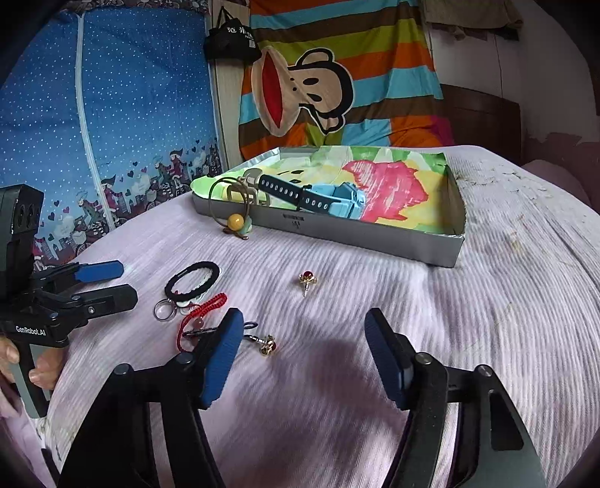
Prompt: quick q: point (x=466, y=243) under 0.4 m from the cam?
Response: Yes.

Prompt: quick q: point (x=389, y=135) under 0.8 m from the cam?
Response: No.

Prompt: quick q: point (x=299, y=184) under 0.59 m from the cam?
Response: Yes.

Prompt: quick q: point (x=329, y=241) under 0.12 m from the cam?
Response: No.

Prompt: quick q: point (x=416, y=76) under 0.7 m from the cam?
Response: No.

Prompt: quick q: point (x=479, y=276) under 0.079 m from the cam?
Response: No.

